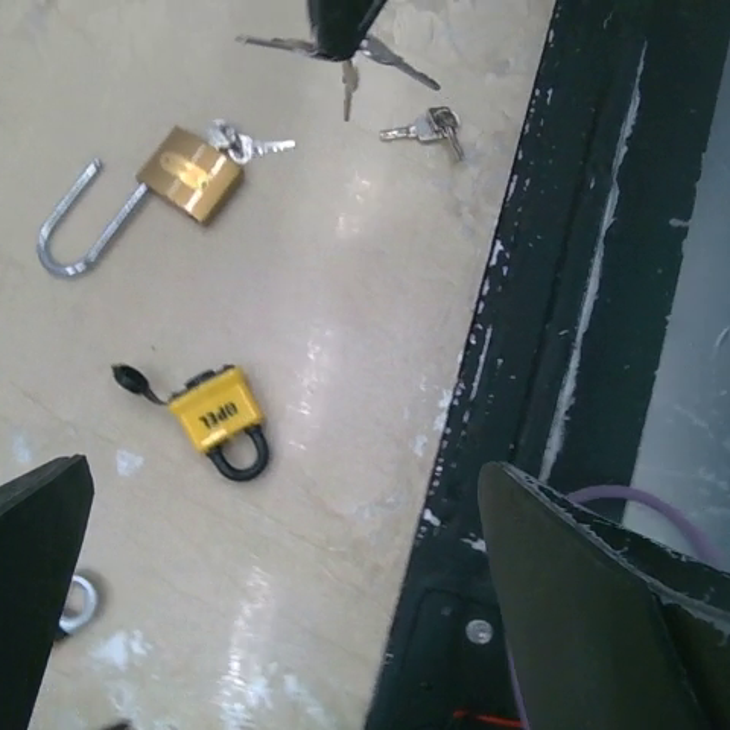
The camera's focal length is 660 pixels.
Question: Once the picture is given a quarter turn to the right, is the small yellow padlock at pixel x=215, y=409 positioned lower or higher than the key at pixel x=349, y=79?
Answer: Higher.

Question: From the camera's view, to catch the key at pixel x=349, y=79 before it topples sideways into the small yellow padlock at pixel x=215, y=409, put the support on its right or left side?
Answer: Left.

